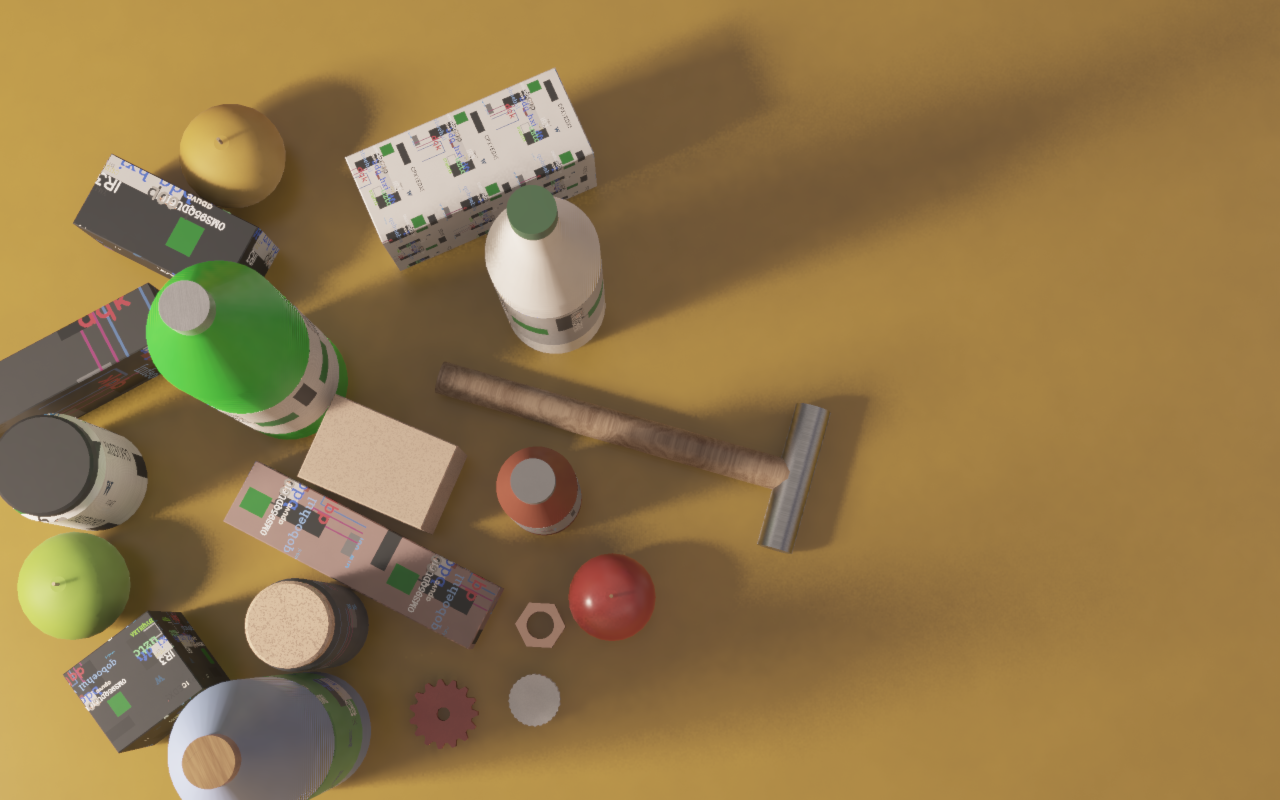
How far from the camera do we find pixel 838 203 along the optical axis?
1.34m

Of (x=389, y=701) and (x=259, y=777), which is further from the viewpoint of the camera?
(x=389, y=701)

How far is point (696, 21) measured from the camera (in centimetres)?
135.8

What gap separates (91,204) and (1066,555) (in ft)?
2.51

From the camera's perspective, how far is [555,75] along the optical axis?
125.4cm

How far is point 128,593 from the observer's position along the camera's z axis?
49.87 inches

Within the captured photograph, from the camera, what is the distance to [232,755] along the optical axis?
97.7 cm

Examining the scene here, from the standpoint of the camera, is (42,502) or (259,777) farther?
(42,502)

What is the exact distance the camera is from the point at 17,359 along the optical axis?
1235 millimetres

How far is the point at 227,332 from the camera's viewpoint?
104.4 centimetres

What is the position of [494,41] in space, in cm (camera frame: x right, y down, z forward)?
(-11.4, -28.0, 135.6)

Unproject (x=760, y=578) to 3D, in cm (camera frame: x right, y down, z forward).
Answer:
(9.0, 13.4, 130.0)

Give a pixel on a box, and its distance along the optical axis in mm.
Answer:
(383, 464), 1240 mm

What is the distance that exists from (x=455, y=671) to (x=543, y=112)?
417mm

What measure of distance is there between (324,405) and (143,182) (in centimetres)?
20.9

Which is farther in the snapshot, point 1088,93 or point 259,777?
point 1088,93

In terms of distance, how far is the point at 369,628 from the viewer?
1295 millimetres

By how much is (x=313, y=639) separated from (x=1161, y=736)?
2.048 feet

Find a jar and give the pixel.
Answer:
[306,625]
